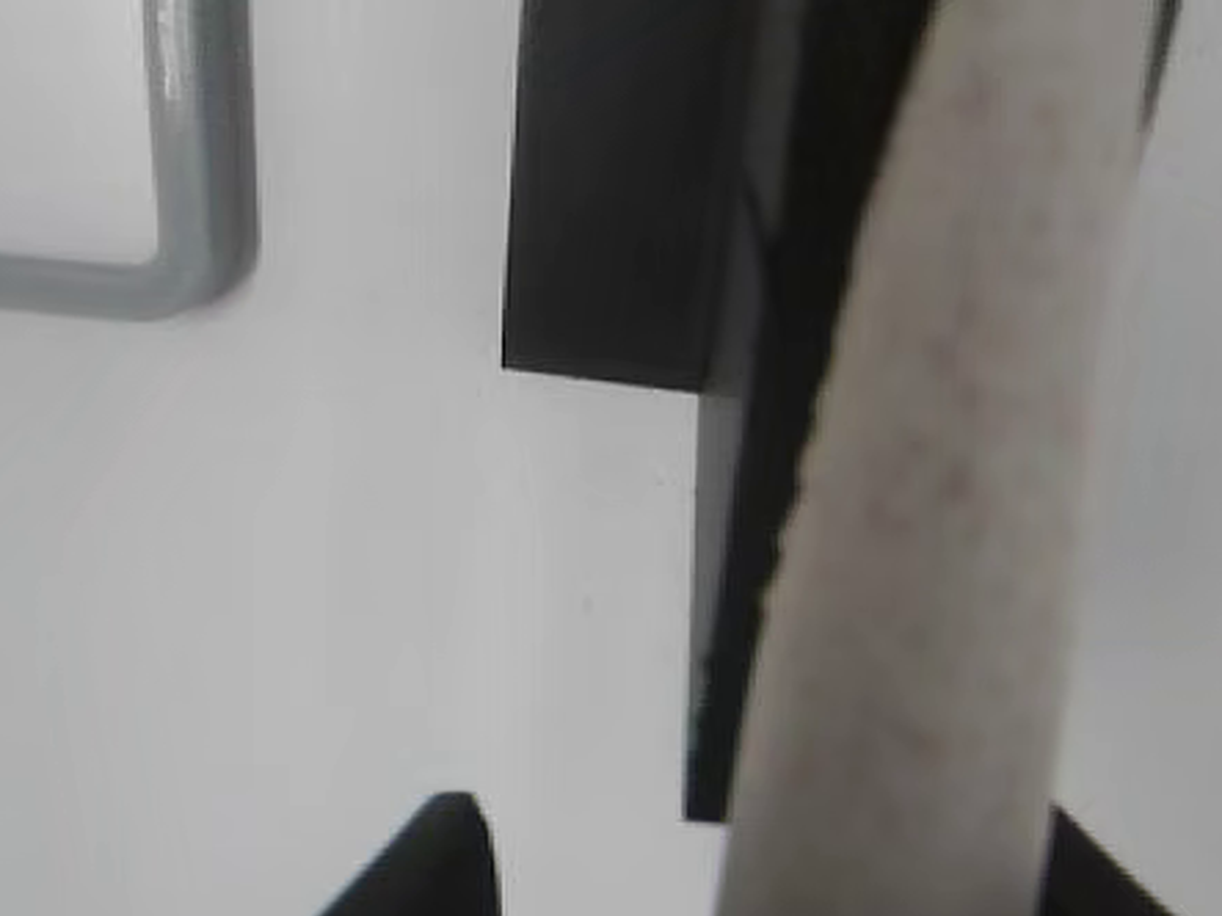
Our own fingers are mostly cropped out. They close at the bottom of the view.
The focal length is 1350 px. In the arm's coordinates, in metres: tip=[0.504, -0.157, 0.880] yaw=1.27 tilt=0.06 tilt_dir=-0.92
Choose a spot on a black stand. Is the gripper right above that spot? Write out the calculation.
Black stand: pixel (622, 191)
Spot straight below the gripper: (734, 895)
Error right in the image ~ -0.017 m
Error up in the image ~ 0.044 m
Image right, in the arm's axes = (cos(yaw), sin(yaw)) = (cos(1.27), sin(1.27)) = (0.296, 0.955)
Image up, in the arm's axes = (-sin(yaw), cos(yaw)) = (-0.955, 0.296)
Move = error right * image right + error up * image up = -0.017 * (0.296, 0.955) + 0.044 * (-0.955, 0.296) = (-0.047, -0.003) m
New position = tip + move = (0.504, -0.157) + (-0.047, -0.003) = (0.457, -0.160) m
Length of the move = sqrt((-0.047)**2 + (-0.003)**2) = 0.047 m
Lined up (within 0.02 m)? 0.047 >= 0.02, so no
